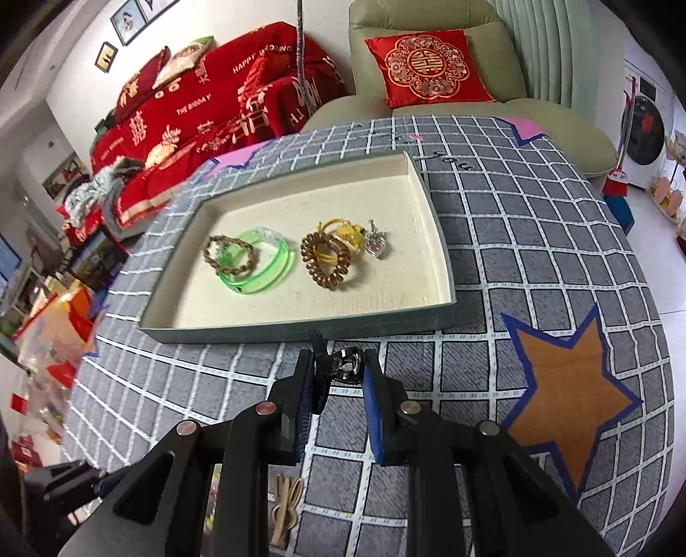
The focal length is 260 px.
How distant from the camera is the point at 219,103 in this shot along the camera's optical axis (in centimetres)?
116.3

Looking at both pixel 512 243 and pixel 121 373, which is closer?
pixel 512 243

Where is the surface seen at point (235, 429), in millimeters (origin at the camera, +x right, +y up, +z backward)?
(-29, -40, -65)

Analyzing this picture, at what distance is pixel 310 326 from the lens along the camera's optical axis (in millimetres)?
171

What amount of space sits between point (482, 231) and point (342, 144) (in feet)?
0.91

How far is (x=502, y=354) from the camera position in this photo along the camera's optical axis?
15.0 cm

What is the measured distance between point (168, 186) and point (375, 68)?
1.10m

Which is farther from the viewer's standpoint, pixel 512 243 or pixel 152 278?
pixel 152 278

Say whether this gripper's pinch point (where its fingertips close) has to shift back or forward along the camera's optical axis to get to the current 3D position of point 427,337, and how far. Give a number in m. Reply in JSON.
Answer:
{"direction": "forward", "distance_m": 0.045}

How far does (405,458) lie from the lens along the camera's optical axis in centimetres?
6.5

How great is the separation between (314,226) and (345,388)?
16.9 cm

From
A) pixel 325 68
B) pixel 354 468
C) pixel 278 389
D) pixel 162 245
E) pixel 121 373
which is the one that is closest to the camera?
pixel 278 389

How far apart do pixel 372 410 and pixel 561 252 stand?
0.23 meters

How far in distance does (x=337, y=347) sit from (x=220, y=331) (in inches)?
3.60

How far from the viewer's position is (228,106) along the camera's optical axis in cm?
116.7

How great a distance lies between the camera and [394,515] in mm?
113

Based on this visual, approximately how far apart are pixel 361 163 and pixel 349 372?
0.25 meters

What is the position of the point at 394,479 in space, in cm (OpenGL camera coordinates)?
(3.5, -11.2, -12.7)

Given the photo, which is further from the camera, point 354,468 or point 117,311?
point 117,311

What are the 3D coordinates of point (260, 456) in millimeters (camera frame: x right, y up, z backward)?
(-20, -43, -57)

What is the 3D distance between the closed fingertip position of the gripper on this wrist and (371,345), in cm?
5.8

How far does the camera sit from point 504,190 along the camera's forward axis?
23.7 cm

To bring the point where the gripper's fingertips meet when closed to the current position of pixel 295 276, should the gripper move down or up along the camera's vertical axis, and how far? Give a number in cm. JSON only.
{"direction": "up", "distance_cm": 5.2}

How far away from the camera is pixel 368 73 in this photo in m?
0.80

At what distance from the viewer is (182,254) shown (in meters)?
0.29

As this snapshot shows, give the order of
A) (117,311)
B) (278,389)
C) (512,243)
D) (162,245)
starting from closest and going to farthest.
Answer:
(278,389) < (512,243) < (117,311) < (162,245)

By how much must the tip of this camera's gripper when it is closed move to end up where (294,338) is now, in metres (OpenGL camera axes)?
(-0.032, 0.003, -0.063)
